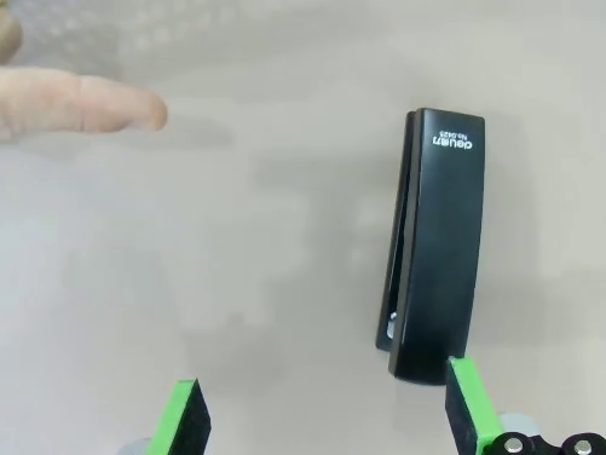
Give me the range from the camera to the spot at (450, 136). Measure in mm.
about 170 mm

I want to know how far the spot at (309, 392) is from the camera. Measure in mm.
about 234 mm

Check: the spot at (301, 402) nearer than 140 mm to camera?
no

